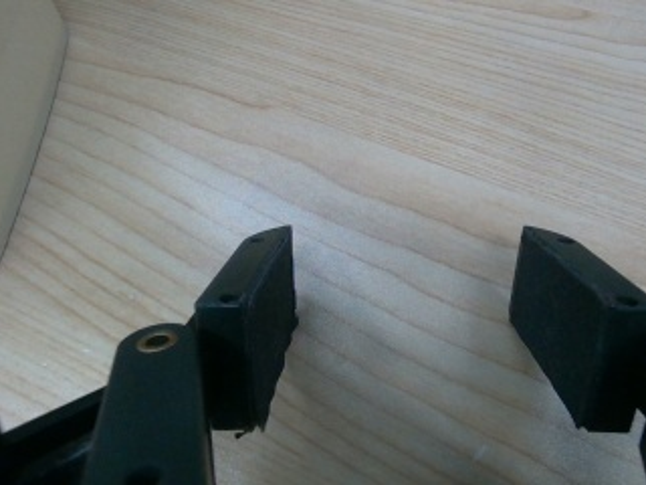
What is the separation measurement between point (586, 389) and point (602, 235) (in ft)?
0.21

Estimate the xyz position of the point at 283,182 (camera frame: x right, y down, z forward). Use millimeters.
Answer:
(-11, -18, 131)

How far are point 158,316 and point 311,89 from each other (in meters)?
0.09

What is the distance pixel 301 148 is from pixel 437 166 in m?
0.04

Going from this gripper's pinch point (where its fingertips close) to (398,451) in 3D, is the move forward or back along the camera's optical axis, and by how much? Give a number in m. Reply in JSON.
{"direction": "back", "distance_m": 0.019}

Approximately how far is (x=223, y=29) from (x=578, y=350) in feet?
0.54

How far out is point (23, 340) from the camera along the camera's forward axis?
114mm

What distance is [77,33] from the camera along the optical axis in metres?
0.18

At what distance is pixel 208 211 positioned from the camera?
5.06 inches

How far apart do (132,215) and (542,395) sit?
0.385ft

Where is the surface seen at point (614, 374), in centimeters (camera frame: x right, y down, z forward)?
(4.4, 2.0, 6.3)

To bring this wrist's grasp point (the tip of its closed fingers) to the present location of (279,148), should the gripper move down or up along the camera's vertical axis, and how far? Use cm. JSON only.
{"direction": "up", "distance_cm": 3.8}

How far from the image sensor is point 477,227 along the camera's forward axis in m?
0.12

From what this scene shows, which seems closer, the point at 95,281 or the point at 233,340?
the point at 233,340

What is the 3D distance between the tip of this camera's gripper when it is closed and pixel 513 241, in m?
0.03

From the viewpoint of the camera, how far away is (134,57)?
167 mm

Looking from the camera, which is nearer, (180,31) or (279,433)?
(279,433)

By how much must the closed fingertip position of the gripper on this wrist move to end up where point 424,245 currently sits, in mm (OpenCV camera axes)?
(9, -8, 5)

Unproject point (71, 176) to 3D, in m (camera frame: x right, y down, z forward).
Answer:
(-0.076, -0.020, 0.140)

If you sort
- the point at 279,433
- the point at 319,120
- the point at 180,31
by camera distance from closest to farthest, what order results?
the point at 279,433
the point at 319,120
the point at 180,31

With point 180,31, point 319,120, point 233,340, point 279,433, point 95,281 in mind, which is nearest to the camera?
point 233,340

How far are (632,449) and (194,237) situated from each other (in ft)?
0.38

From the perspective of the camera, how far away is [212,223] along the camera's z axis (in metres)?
0.13

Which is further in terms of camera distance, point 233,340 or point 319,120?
point 319,120

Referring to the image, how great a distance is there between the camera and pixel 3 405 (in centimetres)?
10.6

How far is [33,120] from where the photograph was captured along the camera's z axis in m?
0.15

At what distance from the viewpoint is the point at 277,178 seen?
0.13m
